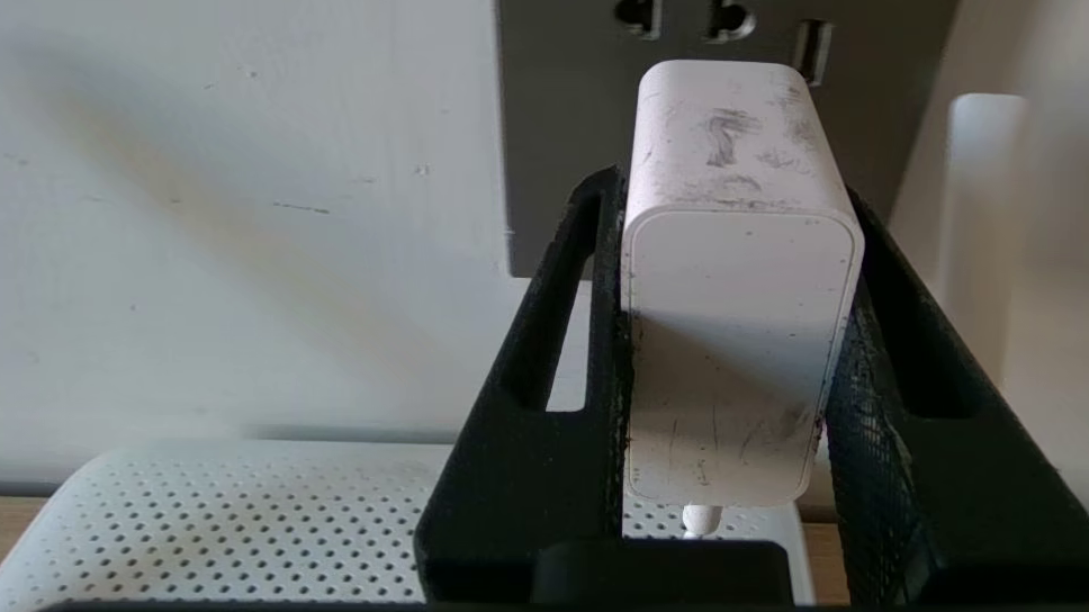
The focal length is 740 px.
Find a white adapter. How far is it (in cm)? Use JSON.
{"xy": [744, 234], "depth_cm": 9.3}
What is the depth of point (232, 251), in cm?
18.6
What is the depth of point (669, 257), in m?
0.095
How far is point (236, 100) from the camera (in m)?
0.162
